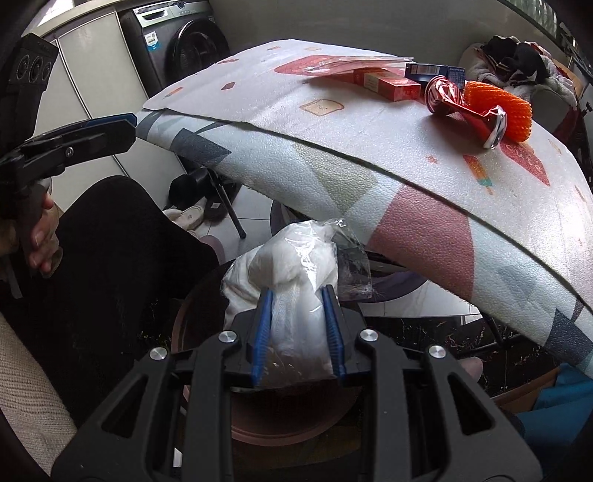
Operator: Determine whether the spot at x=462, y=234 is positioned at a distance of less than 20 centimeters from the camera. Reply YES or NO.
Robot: YES
